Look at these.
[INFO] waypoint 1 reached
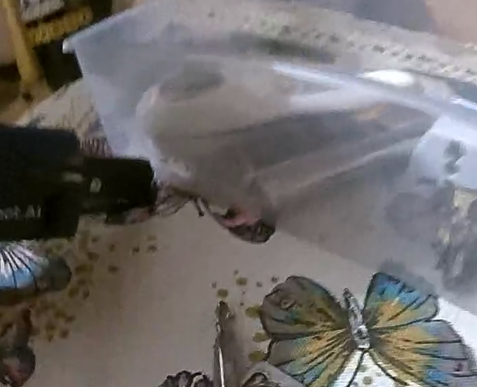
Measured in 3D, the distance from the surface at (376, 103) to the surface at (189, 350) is 9.6 cm.
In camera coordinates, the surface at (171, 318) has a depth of 14.7 cm.
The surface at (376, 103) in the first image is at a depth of 10.6 cm.
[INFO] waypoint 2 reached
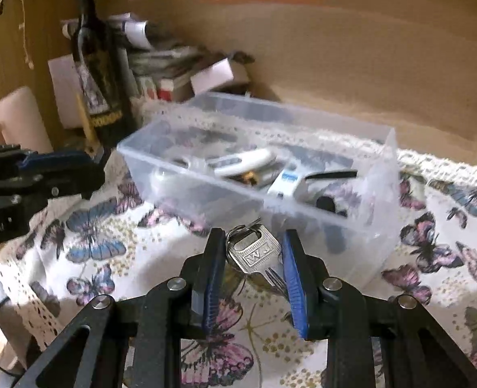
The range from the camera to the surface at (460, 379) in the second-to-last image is 11.3 cm.
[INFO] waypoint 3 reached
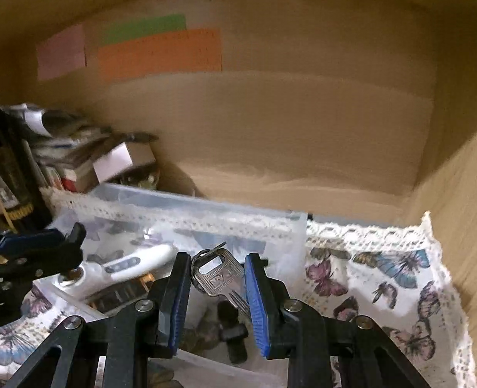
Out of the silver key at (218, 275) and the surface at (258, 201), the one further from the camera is the surface at (258, 201).
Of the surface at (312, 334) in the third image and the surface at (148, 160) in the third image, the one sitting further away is the surface at (148, 160) in the third image.
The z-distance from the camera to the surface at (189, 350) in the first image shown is 13.6 cm.
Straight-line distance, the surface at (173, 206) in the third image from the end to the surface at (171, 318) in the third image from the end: 5.9 cm.
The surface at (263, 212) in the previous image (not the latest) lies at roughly 18.2 cm from the camera.
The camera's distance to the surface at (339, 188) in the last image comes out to 34.9 cm.
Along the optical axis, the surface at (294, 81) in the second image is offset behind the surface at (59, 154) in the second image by 22.8 cm.
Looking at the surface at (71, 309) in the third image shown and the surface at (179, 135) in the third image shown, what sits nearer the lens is the surface at (71, 309) in the third image shown.
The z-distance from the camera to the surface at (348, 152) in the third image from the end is 12.4 cm.
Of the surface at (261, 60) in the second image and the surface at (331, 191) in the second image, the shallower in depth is the surface at (331, 191) in the second image.
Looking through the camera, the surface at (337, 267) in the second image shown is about 18.4 cm away.
